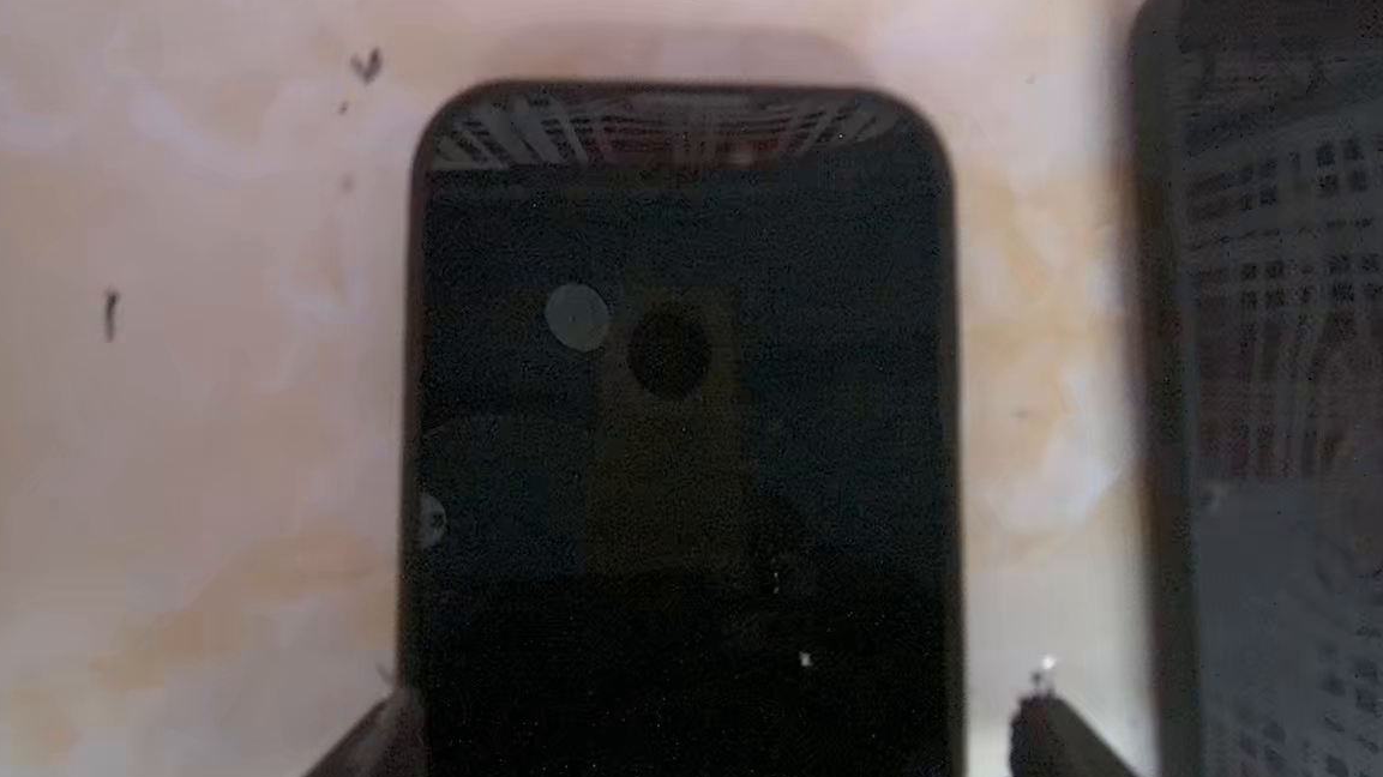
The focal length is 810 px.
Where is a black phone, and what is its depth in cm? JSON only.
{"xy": [680, 387], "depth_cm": 10.6}
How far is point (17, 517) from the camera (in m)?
0.109
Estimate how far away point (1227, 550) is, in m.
0.111
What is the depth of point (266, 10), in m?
0.117
